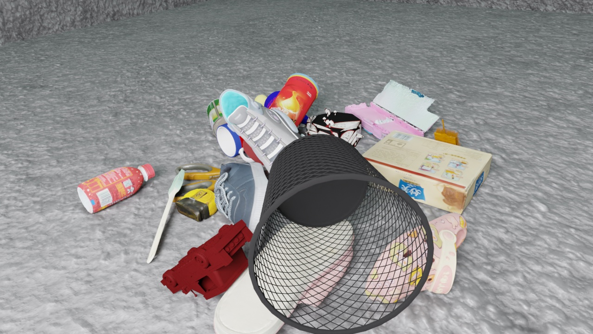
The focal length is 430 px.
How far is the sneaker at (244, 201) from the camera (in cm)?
72.2
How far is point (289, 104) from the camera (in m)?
0.886
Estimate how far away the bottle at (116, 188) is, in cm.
81.4
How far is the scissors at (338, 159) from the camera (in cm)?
79.3
